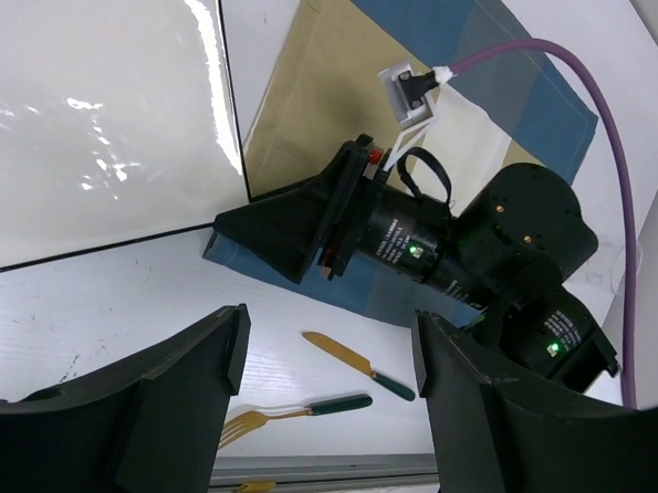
### Approach-axis distance from fingertips to the gold fork seen at (250, 420), please.
about 7.4 cm

### How far is the knife seen at (329, 345) from the end of the gripper fingers?
about 32.0 cm

### In this wrist-cam shot, is the gold fork seen at (250, 420) on the left or the right side of the fingers?
left

